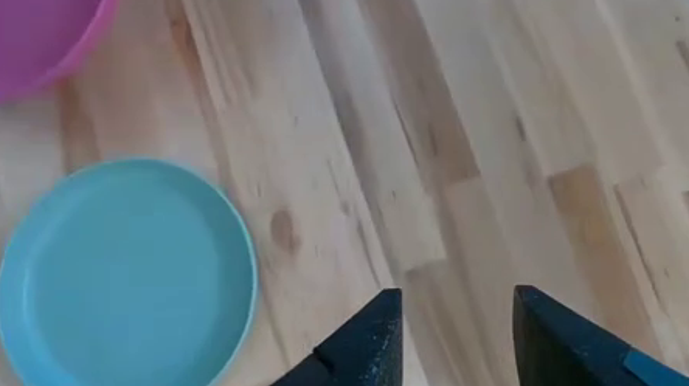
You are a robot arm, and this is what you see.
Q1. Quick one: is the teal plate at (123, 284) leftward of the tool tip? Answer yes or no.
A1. yes

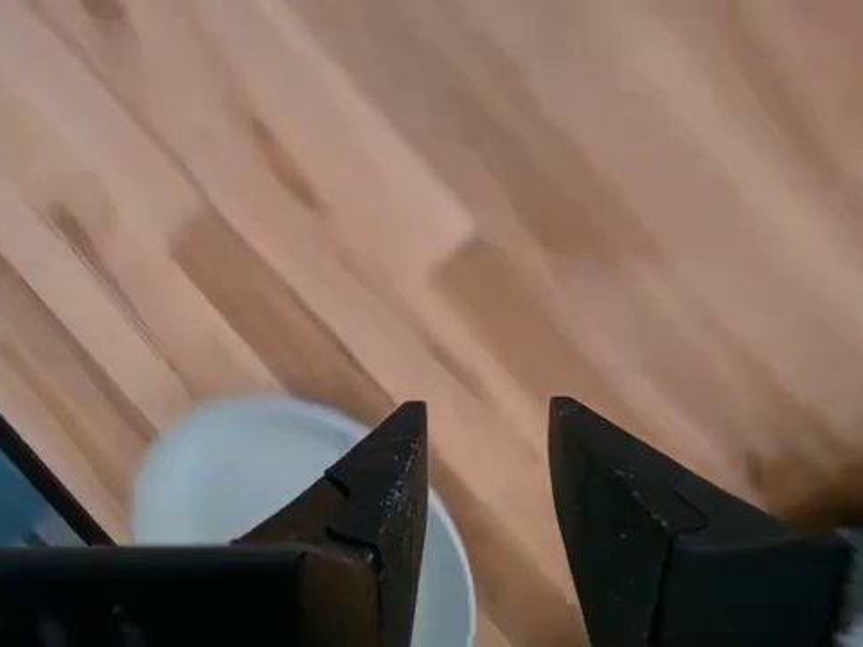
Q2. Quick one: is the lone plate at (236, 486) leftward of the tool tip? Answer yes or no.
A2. yes

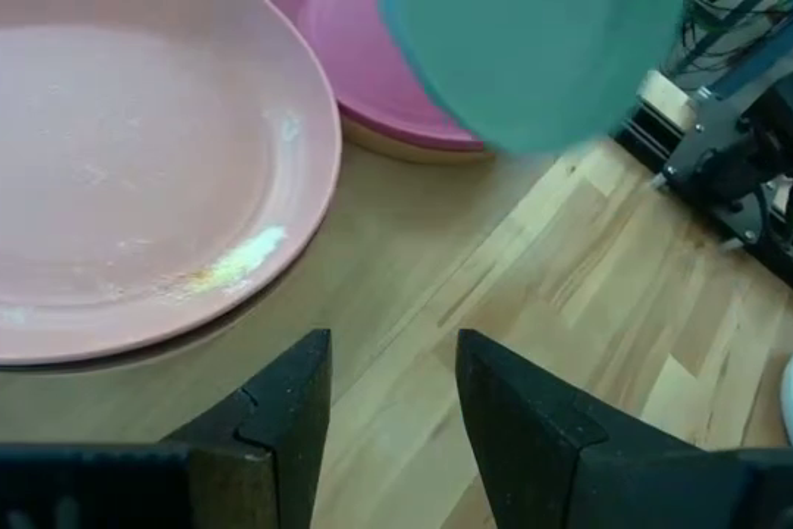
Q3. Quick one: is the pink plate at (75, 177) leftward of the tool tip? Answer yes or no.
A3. yes

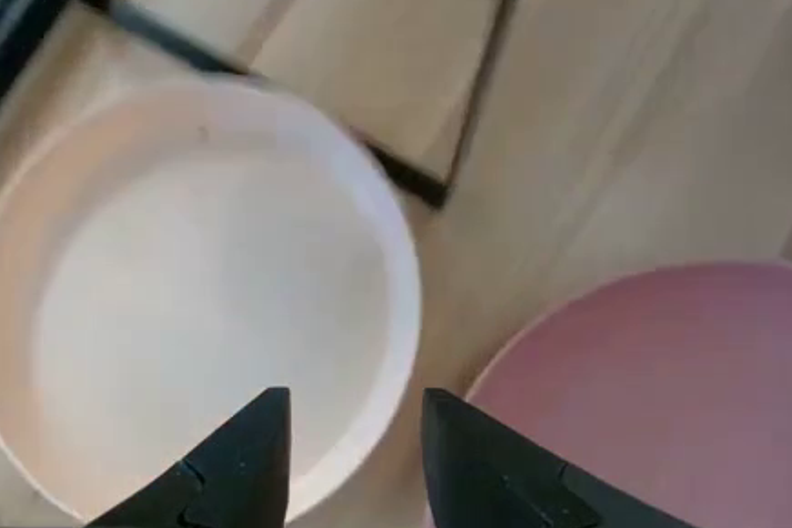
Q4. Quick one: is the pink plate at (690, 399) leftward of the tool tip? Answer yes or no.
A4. no

